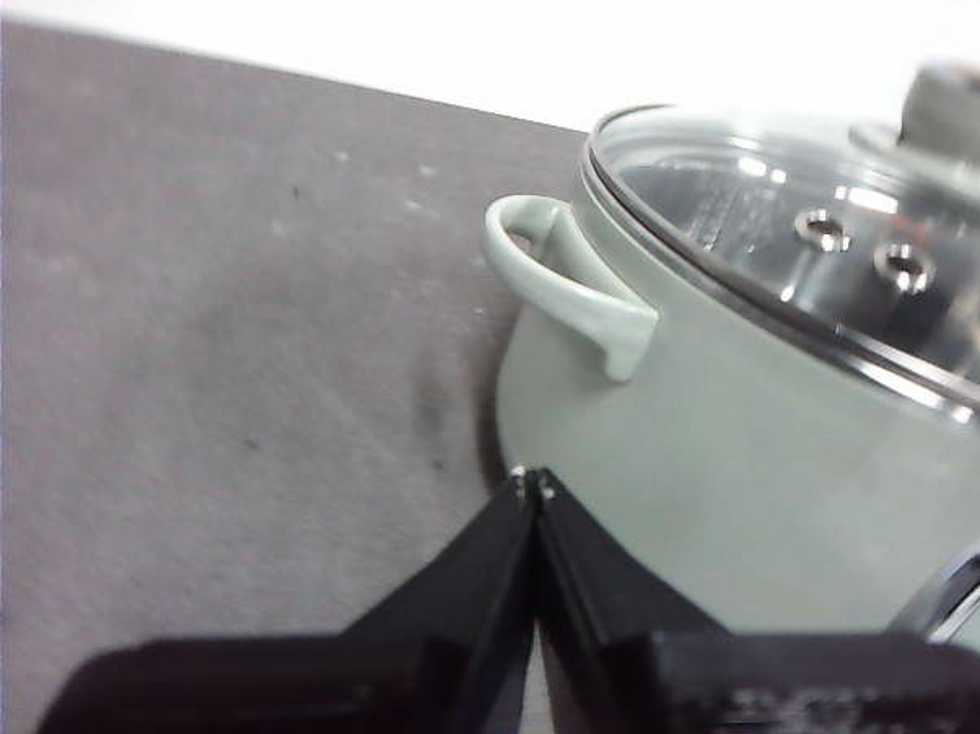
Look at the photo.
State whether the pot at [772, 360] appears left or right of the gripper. right
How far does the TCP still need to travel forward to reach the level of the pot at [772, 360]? 0.065m
